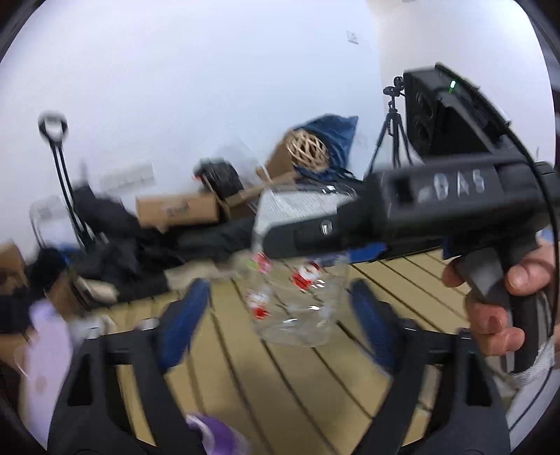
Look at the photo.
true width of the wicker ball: 0.194 m
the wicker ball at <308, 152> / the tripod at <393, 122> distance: 0.510 m
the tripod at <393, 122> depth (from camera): 0.886 m
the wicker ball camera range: 0.853 m
